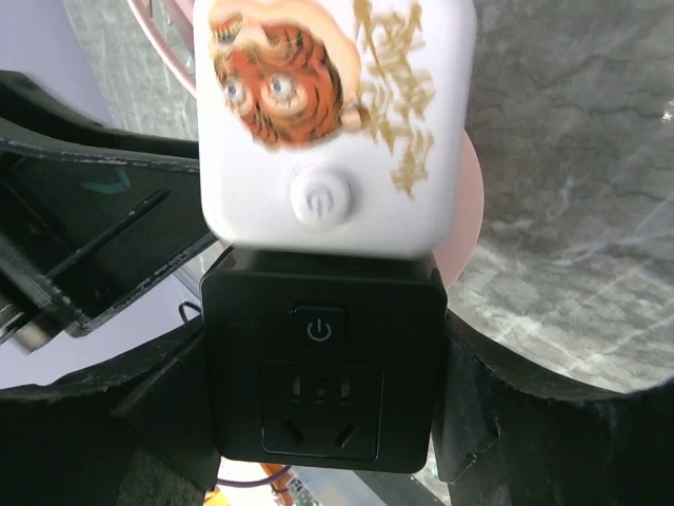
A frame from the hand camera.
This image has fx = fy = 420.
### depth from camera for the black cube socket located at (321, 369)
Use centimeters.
10.1

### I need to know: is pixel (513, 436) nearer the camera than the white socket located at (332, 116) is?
yes

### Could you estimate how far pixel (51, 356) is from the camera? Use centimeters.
65.0

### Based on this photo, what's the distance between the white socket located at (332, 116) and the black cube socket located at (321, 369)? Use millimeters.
59

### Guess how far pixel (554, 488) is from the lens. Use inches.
2.2

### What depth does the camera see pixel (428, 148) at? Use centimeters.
8.9

